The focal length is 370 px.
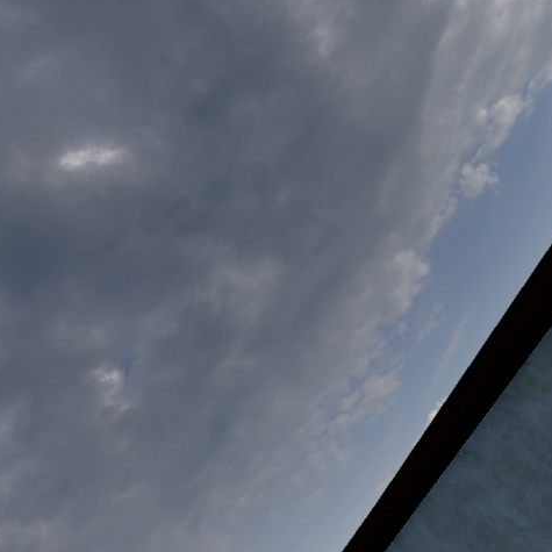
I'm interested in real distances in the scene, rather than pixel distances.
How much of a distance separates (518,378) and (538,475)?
25.9 inches

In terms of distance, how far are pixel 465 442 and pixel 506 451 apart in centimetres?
29

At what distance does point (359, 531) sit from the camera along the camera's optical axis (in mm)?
3635

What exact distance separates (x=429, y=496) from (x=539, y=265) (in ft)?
6.96

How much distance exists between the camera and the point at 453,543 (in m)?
3.06

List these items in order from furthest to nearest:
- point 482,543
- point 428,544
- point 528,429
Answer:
point 428,544 > point 482,543 > point 528,429

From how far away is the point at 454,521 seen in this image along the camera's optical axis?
3.04 meters

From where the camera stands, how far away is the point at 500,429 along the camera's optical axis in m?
2.77

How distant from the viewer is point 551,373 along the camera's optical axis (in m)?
2.51

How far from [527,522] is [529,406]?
819 mm

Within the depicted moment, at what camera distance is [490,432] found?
2.81m

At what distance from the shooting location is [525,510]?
2.66 metres

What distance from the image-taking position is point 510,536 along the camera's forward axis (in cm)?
274

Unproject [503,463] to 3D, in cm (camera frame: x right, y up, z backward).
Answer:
(169, -137, -276)

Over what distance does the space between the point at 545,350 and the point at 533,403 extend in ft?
1.29

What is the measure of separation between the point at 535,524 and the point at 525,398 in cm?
86

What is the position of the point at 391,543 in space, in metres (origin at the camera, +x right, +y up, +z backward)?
(1.06, -2.41, -3.49)

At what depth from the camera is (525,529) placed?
2.67 meters

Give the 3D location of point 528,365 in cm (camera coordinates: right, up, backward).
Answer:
(180, -62, -261)

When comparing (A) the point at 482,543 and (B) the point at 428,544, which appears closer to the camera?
(A) the point at 482,543

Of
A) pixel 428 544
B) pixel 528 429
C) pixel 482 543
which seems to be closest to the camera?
pixel 528 429
